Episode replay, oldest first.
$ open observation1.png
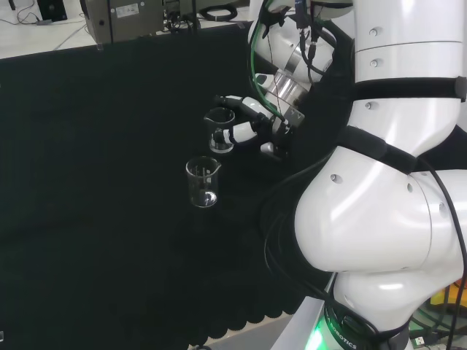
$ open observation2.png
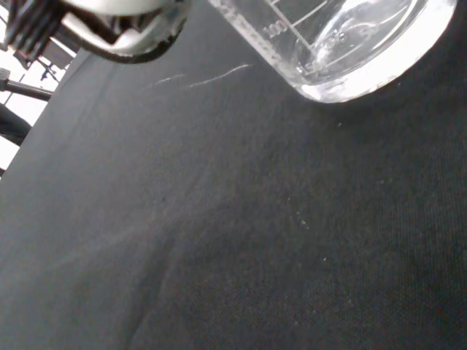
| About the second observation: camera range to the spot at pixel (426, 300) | 9.8cm |
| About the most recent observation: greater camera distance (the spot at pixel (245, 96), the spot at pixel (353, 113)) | the spot at pixel (245, 96) |
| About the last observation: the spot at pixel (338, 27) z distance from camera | 13.8cm |
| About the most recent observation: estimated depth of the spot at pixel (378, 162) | 13.1cm |
